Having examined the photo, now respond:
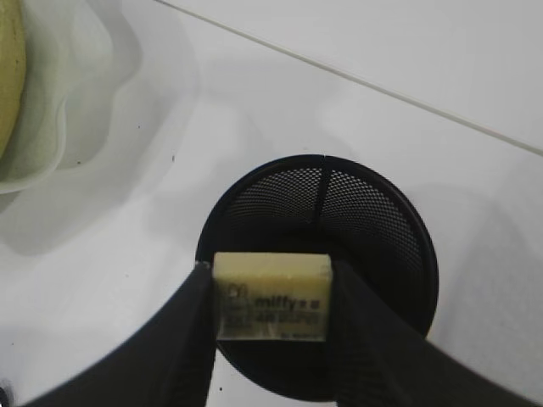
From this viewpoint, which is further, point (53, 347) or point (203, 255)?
point (53, 347)

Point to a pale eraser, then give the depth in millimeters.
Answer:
[273,295], 106 millimeters

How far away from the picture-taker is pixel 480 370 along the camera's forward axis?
8.73 inches

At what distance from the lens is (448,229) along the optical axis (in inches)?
9.82

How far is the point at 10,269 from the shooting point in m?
0.253

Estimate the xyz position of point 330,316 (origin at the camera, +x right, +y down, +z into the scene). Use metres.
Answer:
(0.015, 0.034, 0.109)

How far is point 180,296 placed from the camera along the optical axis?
0.314 feet

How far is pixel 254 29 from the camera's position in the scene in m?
0.311

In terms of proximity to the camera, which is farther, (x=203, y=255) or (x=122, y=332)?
(x=122, y=332)

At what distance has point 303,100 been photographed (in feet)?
0.941

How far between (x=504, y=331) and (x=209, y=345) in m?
0.191

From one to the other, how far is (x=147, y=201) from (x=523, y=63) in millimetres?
271

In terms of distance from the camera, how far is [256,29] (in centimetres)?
31.1

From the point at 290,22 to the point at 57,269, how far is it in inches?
9.12

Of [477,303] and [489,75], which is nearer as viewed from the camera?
[477,303]

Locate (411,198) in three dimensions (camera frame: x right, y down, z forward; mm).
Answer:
(85, 7, 257)

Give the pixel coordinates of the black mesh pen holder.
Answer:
(339,213)

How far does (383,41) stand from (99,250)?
0.783 feet

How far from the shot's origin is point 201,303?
9.4cm
